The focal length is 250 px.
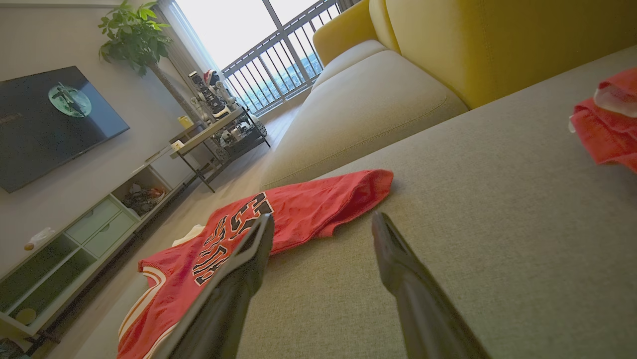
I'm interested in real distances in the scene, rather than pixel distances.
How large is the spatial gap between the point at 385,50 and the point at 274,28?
6.757ft

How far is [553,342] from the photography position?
112 mm

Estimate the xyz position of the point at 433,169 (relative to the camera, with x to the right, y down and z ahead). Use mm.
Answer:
(124, -8, 263)

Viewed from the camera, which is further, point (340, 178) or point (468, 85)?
point (468, 85)

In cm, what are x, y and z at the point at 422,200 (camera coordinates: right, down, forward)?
(9.9, 2.2, 23.5)

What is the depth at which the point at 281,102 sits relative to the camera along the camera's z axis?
3.20 meters

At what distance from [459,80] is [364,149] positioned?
237 millimetres

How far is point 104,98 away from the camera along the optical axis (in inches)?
86.38

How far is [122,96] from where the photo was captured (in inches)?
92.06

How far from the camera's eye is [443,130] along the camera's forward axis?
1.075ft

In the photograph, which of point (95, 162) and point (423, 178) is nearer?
point (423, 178)

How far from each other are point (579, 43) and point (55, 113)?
2841mm

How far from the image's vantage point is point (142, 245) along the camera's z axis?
6.282 ft

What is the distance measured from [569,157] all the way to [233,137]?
103.35 inches

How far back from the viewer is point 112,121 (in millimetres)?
2142

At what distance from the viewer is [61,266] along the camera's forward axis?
155.5 cm

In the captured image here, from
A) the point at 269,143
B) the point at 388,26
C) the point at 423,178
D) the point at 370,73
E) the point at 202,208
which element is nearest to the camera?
the point at 423,178
